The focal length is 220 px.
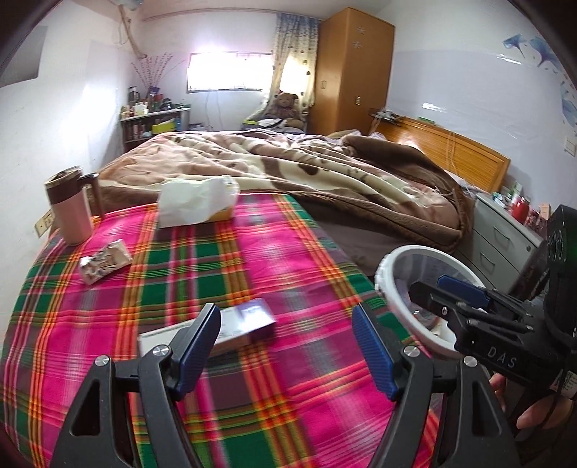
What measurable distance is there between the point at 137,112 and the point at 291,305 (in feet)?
8.149

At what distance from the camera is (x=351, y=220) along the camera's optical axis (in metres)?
0.588

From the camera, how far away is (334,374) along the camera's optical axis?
185 millimetres

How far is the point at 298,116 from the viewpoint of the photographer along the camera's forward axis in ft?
7.422

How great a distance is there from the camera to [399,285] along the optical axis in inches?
15.06

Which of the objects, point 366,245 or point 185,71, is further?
point 185,71

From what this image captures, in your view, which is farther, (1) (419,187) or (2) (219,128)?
(2) (219,128)

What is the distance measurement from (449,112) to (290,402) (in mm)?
1930

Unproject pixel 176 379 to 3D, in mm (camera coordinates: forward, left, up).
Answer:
(64, 40, -48)

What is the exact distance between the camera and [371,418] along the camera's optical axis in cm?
14.5

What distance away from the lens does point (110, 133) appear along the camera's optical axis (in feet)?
4.527

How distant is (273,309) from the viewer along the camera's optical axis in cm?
24.4

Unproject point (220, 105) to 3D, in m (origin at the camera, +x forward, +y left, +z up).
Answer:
(2.103, 0.753, 1.660)

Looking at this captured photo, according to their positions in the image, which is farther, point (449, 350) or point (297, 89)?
point (297, 89)

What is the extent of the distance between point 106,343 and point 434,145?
1867 mm

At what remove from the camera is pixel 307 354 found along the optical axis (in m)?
0.202

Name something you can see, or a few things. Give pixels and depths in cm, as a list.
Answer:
- pink-green plaid cloth (252, 252): 31.9 cm
- brown-cream blanket (325, 169): 74.4 cm
- purple-and-white carton (249, 320): 20.4 cm

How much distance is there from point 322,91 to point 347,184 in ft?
6.318
